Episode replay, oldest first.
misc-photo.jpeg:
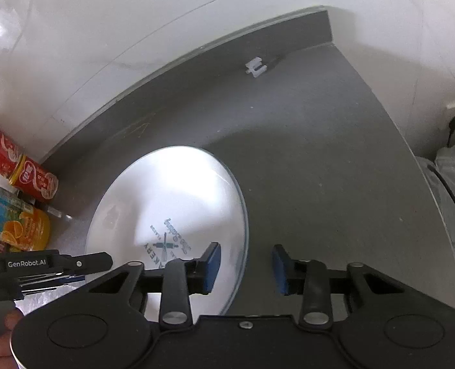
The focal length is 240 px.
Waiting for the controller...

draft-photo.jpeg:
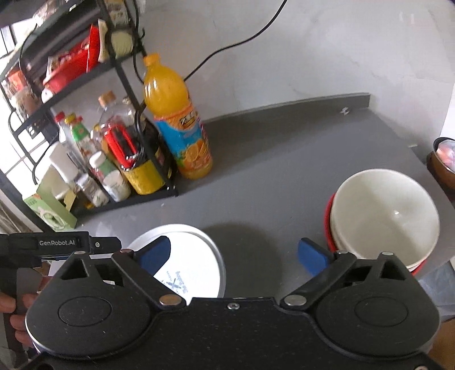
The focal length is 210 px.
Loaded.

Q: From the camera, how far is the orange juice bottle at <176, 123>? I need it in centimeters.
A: 37.6cm
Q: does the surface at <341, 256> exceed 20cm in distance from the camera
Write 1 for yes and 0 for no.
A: 0
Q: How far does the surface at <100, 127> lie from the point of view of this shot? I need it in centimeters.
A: 34.2cm
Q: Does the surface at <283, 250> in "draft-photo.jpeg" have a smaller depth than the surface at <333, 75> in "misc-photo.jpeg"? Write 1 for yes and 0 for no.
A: 0
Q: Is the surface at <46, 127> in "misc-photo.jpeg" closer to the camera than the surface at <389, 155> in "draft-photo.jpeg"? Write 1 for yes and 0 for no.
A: 1
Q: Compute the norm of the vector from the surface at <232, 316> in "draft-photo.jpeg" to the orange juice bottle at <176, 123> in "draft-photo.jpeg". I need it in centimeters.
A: 37.8cm
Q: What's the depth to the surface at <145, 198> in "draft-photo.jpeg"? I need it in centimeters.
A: 46.6cm
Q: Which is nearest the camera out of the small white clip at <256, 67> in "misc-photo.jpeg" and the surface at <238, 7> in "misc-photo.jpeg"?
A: The surface at <238, 7> in "misc-photo.jpeg"
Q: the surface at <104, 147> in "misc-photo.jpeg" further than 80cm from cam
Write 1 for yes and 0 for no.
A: 0
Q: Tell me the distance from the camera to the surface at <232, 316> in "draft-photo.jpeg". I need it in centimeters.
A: 5.0cm
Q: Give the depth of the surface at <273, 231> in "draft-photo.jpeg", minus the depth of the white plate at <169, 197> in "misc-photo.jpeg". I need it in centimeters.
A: 13.2cm
